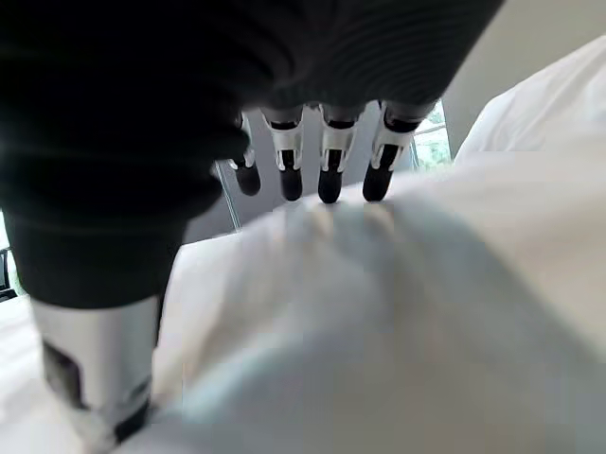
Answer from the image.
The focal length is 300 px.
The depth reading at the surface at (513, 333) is 7.7 centimetres.
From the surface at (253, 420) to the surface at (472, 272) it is 8.2 centimetres.
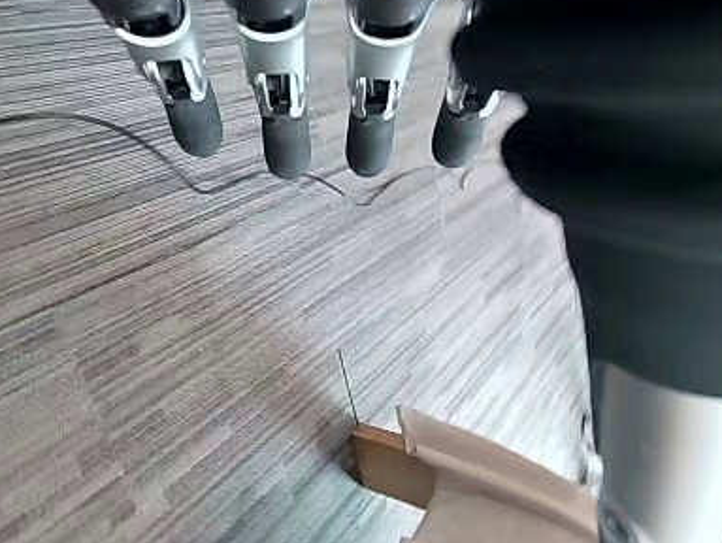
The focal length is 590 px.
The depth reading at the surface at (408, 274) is 112.5 centimetres.
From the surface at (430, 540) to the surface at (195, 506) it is 31.4 centimetres.
